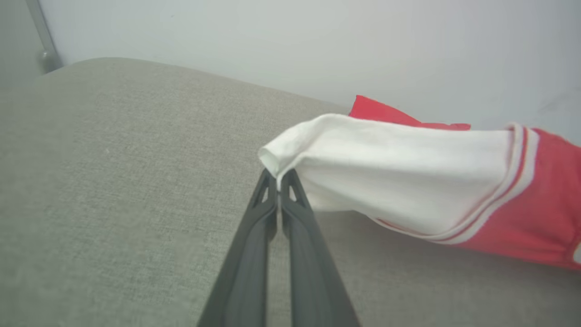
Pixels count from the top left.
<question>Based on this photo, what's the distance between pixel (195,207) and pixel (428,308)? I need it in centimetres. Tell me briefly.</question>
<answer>I'd say 20.6 cm.</answer>
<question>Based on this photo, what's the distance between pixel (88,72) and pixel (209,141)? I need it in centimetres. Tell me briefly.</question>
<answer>I'd say 24.8 cm.</answer>
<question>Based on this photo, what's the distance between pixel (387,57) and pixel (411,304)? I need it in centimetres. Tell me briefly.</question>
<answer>I'd say 53.8 cm.</answer>
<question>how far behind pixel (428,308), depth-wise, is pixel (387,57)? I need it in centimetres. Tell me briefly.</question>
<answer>Looks like 37.1 cm.</answer>
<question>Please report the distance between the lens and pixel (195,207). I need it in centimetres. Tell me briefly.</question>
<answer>The camera is 18.5 cm from pixel (195,207).</answer>
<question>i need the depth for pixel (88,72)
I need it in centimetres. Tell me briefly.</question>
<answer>Close to 31.9 cm.</answer>
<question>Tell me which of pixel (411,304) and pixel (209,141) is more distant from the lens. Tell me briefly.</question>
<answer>Looks like pixel (209,141).</answer>
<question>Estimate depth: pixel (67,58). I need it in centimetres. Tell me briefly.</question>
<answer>Roughly 57.3 cm.</answer>
